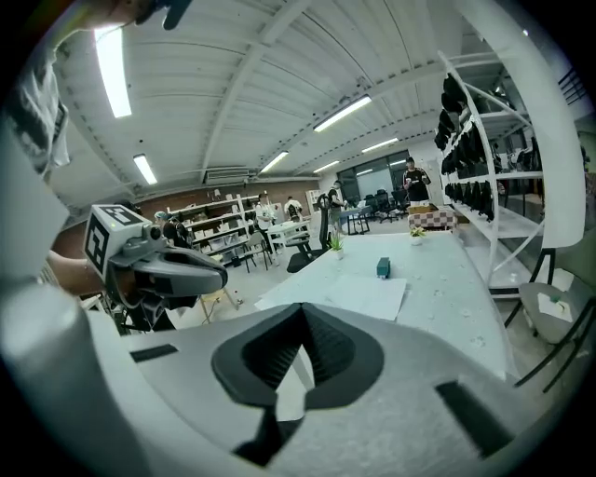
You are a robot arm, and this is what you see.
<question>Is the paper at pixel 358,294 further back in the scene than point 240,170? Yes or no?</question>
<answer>No</answer>
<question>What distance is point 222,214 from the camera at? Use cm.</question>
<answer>I'd estimate 405.6 centimetres.</answer>
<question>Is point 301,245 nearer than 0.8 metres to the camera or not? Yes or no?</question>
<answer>No</answer>
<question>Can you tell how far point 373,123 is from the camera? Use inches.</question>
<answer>115.1 inches from the camera.</answer>
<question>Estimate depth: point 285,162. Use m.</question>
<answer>Estimated at 4.805 metres.</answer>
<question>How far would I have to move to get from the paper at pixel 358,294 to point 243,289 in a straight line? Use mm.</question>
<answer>Best guess: 2358 millimetres.</answer>
